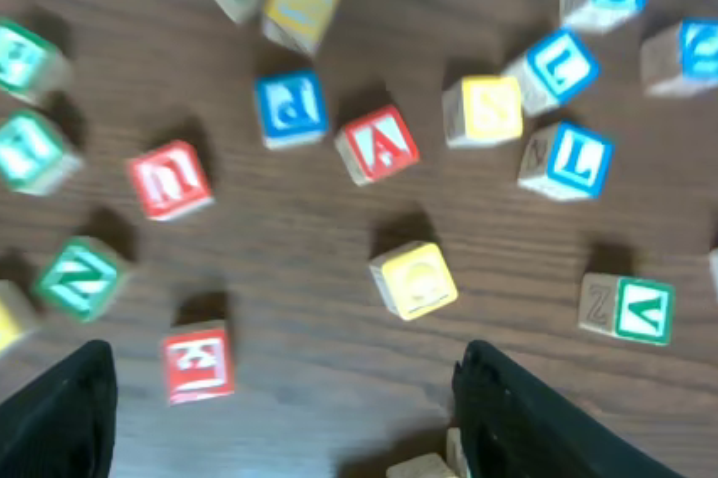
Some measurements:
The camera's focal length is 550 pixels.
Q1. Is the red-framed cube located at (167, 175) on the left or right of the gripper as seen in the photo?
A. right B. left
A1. B

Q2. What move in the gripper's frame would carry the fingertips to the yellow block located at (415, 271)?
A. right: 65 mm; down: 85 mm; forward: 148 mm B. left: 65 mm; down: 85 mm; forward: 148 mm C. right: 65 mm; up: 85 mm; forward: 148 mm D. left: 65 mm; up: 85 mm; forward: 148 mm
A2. A

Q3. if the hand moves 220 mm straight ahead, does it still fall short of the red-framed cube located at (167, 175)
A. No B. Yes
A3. A

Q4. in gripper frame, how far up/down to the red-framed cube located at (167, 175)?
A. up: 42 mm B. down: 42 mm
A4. B

